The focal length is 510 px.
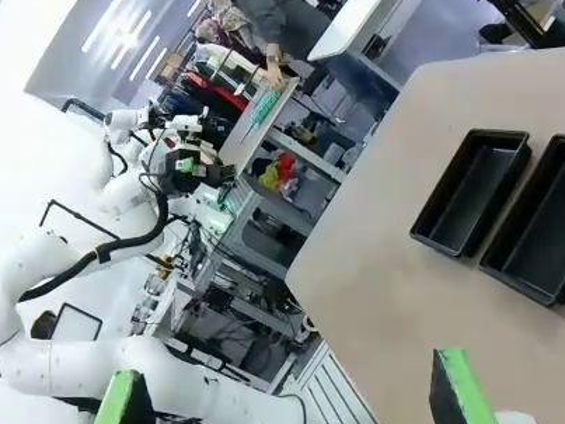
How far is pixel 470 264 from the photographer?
61.7cm

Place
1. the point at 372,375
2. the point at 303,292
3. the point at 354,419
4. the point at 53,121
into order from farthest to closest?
the point at 53,121, the point at 303,292, the point at 354,419, the point at 372,375

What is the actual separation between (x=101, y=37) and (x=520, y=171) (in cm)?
511.0

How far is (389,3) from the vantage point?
1874mm

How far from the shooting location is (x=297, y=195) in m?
4.270

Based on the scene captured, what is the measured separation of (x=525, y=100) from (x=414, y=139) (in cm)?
28.6

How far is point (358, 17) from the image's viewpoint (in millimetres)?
1991

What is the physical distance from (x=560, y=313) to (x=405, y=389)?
0.226m

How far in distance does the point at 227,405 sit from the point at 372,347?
384 mm

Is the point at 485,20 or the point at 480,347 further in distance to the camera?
the point at 485,20

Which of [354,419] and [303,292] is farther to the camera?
[303,292]

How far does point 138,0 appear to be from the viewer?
525.5 centimetres

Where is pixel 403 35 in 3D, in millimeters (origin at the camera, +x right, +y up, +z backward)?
(999, 1497, -4044)

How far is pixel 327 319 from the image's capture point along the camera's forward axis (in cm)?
86.9

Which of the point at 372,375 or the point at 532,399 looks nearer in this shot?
the point at 532,399

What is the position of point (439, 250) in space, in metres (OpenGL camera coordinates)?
(0.208, -0.050, -0.652)

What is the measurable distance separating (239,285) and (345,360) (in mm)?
2167

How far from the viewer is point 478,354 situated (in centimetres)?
51.9

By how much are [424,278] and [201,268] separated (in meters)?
2.043

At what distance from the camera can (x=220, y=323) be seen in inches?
127.86

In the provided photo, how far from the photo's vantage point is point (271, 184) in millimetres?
4400

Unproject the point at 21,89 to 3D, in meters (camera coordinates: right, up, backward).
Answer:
(-2.106, 1.001, -3.663)

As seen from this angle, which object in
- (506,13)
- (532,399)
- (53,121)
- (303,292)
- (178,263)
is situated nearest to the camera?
(532,399)
